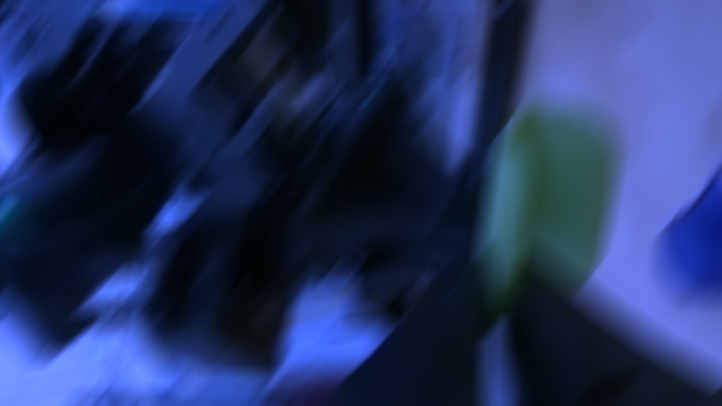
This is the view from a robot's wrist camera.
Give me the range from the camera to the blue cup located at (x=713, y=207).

31.0cm

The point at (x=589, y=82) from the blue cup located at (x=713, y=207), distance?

17.1cm

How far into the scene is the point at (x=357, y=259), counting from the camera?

22.9cm

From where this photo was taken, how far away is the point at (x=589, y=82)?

45.0cm

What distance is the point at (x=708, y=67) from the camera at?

31.0cm

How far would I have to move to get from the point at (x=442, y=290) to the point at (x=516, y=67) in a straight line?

55.5cm

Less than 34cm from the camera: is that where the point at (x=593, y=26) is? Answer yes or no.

no

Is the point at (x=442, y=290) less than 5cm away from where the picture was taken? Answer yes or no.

no

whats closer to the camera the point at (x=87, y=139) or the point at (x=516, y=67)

the point at (x=87, y=139)

